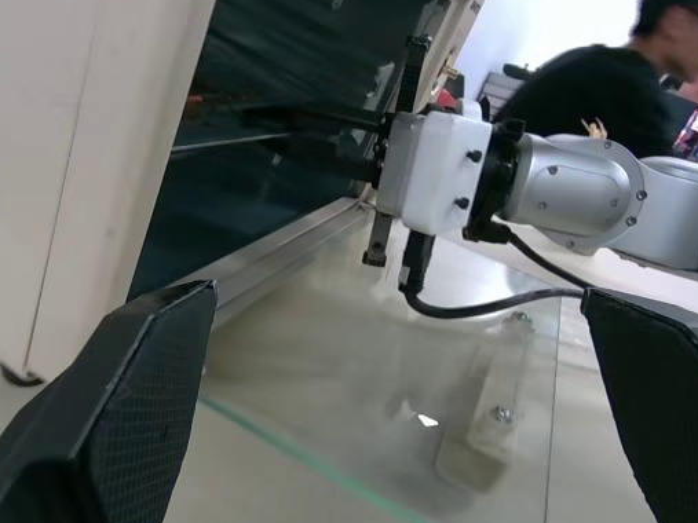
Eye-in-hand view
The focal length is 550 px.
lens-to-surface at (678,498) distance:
6.9 cm
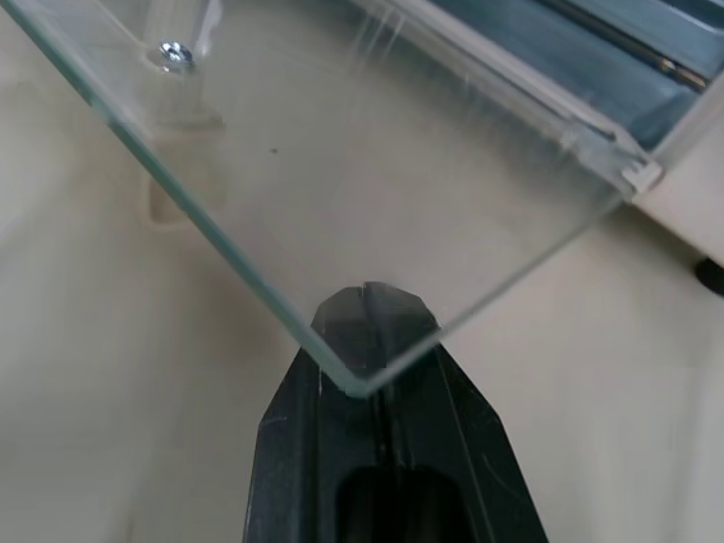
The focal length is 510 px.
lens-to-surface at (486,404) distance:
6.9 cm
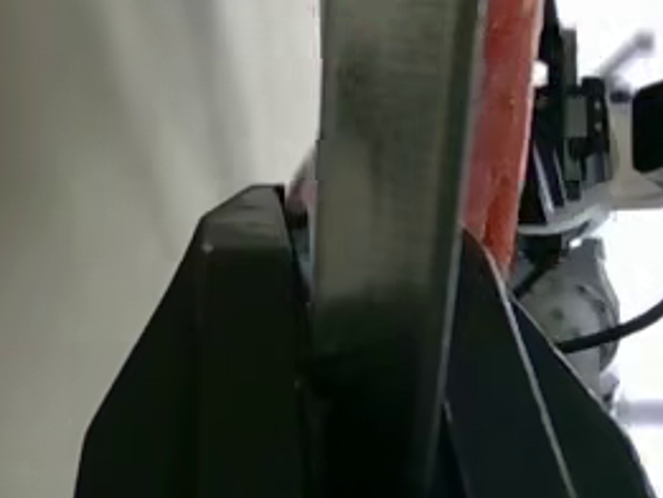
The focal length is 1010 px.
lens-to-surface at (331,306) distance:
6.3 cm
